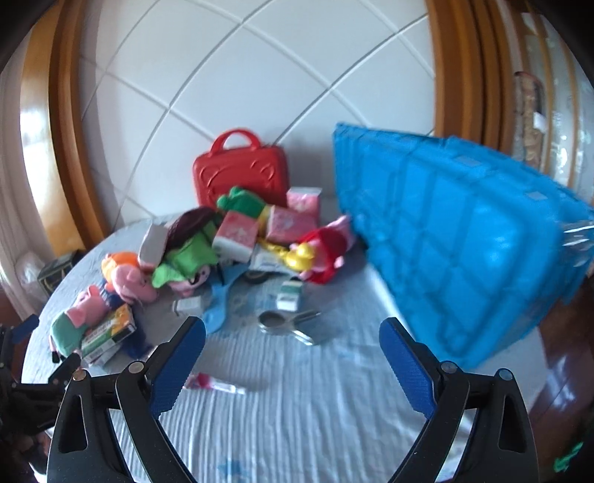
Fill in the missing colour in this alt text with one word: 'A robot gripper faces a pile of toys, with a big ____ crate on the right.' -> Blue
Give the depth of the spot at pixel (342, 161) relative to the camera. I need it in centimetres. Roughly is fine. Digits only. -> 55
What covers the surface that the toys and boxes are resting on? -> They are resting on a pale, greyish-blue cloth cover.
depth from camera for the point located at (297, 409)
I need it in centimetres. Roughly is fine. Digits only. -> 27
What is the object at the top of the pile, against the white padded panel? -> It is a red toy case with a carrying handle.
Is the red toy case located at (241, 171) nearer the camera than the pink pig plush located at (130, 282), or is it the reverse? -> pink pig plush
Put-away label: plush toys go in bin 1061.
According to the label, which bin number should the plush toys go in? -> The plush toys should go in bin 1061.
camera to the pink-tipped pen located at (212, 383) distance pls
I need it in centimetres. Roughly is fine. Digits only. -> 31
